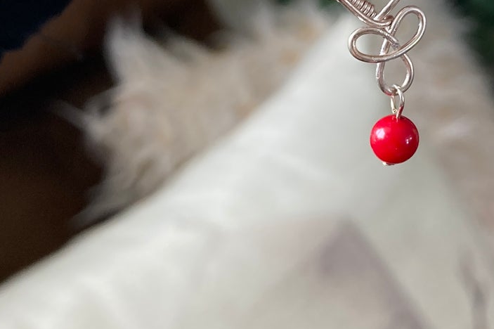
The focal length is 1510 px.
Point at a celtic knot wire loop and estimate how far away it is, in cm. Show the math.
Location: (390, 49)
Edge pixels: (391, 14), (395, 114)
Size in the image = √((395 - 391)² + (114 - 14)²) = 100 px
Real size ≈ 1.2 cm
Distance from the camera = focal length · real size / size in the image = 1510 · 1.2 / 100 = 18.1 cm
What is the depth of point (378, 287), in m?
0.264
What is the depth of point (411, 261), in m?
0.275
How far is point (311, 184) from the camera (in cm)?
27.1
